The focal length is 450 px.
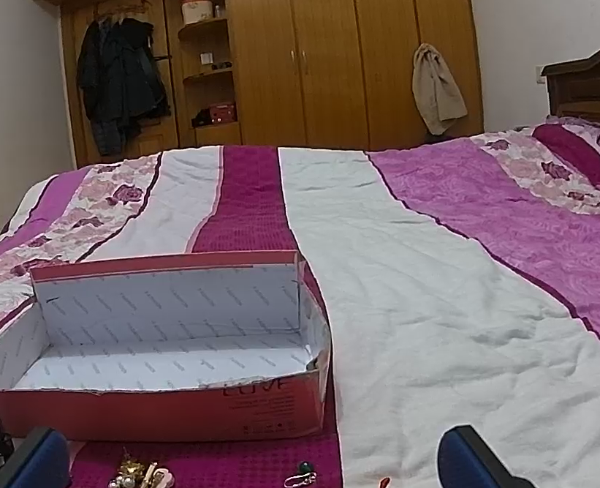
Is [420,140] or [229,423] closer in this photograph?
[229,423]

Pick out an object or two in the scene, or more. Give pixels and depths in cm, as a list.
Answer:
- red box (163, 402): 25.5 cm
- small earring (302, 476): 23.6 cm

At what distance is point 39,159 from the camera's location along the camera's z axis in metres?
2.661

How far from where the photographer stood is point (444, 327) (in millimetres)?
402

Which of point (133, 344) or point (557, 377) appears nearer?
point (557, 377)

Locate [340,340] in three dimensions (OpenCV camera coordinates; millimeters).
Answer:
(37, 87, 403)

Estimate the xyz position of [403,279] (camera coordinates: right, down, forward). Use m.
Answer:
(0.126, 0.041, 0.535)

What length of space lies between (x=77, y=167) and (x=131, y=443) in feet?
11.389

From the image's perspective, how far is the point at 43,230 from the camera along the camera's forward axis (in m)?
1.005

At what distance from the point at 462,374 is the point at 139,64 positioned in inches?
127.81

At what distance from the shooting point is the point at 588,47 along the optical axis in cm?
153.1

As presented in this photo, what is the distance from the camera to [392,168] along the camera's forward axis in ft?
4.189

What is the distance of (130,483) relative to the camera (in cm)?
22.5

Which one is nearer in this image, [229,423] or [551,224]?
[229,423]

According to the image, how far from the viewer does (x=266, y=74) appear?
263.0 cm

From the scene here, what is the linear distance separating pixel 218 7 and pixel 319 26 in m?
0.793

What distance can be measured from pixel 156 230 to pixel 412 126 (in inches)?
87.44

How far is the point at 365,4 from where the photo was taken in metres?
2.538
